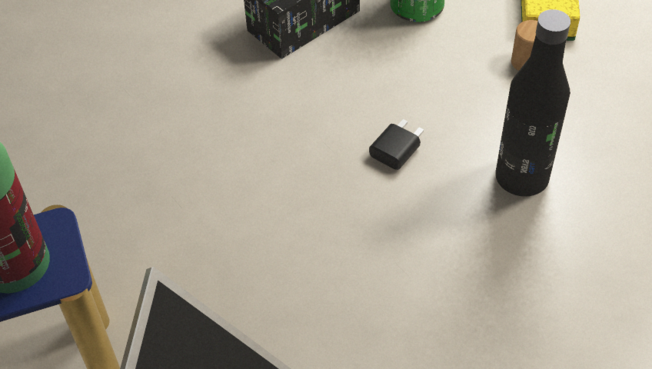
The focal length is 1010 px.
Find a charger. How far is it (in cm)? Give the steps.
Pixel: (395, 145)
Endpoints: (384, 131), (411, 155)
Size in the image = √((411 - 384)² + (155 - 131)²) = 36 px
Actual size ≈ 4.2 cm
Depth = focal length × actual size / size in the image = 1010 × 4.2 / 36 = 117.8 cm
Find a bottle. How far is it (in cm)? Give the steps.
Pixel: (535, 111)
Endpoints: (508, 96), (566, 109)
Size in the image = √((566 - 508)² + (109 - 96)²) = 59 px
Actual size ≈ 5.9 cm
Depth = focal length × actual size / size in the image = 1010 × 5.9 / 59 = 101.0 cm
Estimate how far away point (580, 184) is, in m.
1.117
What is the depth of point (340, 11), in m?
1.271
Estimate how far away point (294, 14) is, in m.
1.212
